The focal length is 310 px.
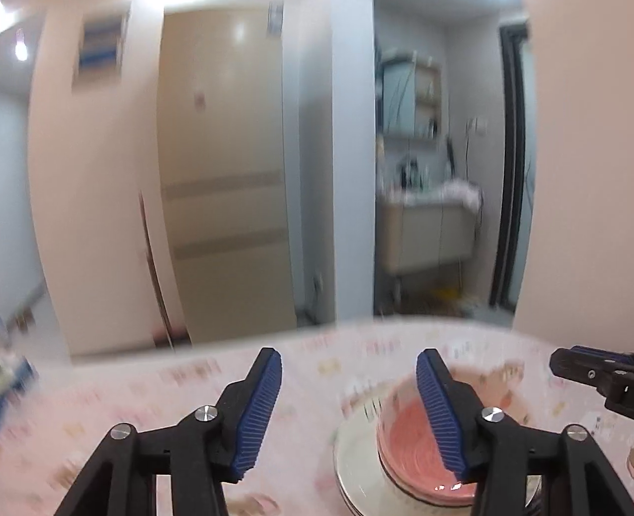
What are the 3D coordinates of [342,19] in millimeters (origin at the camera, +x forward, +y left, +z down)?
(1174, -89, -1178)

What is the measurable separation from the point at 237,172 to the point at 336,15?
3.058 feet

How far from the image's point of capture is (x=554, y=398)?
307 mm

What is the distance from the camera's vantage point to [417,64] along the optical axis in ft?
6.058

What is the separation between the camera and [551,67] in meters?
0.397

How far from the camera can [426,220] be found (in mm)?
1674

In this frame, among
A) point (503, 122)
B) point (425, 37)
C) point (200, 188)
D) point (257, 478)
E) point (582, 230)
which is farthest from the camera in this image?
point (425, 37)

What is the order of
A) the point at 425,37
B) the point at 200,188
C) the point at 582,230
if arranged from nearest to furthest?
the point at 582,230
the point at 200,188
the point at 425,37

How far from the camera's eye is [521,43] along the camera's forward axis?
138.2 cm

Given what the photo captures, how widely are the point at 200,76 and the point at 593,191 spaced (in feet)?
4.234

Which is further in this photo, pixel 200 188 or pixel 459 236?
pixel 459 236

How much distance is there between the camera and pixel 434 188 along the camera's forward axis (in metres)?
2.110

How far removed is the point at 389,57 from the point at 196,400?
7.375 feet

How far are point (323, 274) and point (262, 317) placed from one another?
0.463m

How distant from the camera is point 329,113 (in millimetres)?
1340

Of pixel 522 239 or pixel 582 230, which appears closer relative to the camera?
pixel 582 230

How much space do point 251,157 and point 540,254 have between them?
1.055 metres

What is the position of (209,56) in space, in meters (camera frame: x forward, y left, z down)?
(0.977, 0.448, -0.804)

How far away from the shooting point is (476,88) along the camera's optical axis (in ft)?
5.809

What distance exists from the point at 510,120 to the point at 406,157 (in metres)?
0.796

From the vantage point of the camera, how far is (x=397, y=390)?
22.6cm

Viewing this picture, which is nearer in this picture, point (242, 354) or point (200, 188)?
point (242, 354)

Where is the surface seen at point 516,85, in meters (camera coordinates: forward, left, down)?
(1.495, -1.292, -1.198)
